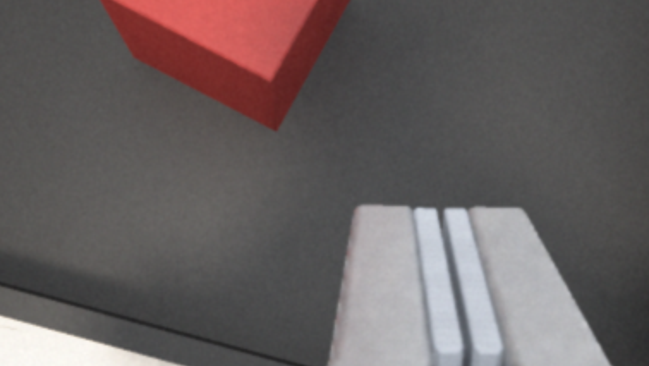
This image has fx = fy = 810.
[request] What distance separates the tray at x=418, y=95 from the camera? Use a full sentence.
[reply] Relative to the camera, the tray at x=418, y=95 sits at a depth of 20.5 cm.
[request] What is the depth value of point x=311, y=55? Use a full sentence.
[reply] From the lens, point x=311, y=55 is about 19.4 cm away.
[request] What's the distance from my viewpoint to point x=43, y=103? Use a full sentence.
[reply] From where the picture was taken, point x=43, y=103 is about 20.1 cm away.
